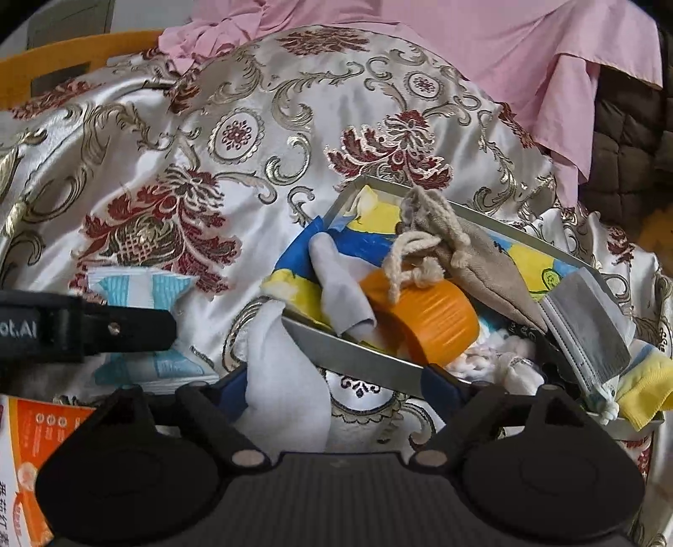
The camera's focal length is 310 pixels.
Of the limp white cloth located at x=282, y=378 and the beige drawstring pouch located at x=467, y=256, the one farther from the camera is the beige drawstring pouch.
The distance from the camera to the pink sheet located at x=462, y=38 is 22.3 inches.
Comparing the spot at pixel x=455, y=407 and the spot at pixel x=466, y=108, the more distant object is the spot at pixel x=466, y=108.
